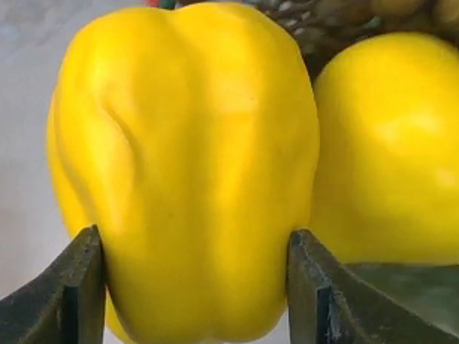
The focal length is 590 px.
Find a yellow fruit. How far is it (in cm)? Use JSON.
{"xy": [426, 150], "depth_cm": 17.3}
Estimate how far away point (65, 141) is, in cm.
13.4
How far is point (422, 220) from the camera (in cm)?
18.3
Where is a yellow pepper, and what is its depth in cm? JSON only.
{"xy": [187, 187], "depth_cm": 13.2}
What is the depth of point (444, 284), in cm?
26.2
